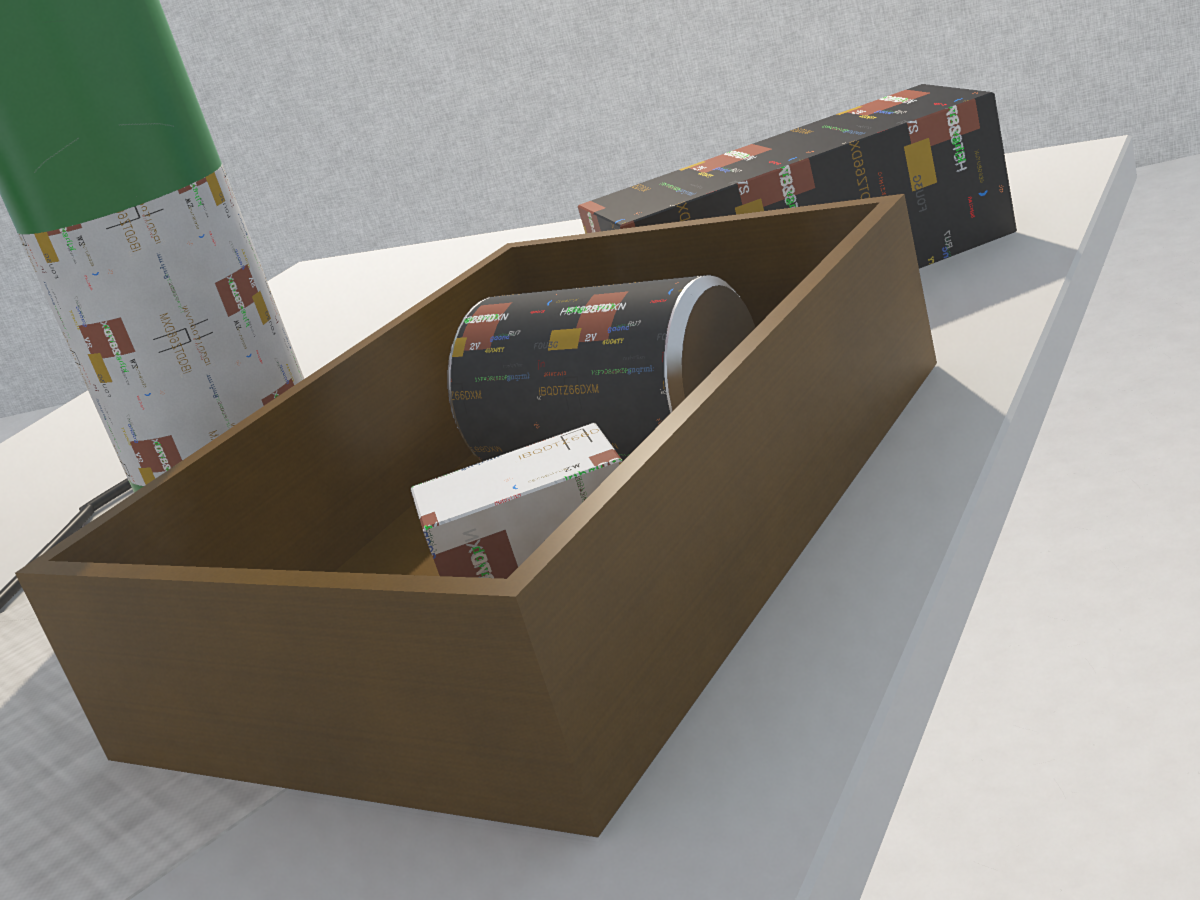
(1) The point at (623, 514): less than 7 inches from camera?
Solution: No
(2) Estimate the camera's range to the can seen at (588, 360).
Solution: The can seen at (588, 360) sits about 21 inches away.
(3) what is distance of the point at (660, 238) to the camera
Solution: Looks like 24 inches.
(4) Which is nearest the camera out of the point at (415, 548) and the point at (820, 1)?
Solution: The point at (415, 548) is closer.
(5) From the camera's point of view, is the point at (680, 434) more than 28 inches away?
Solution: No
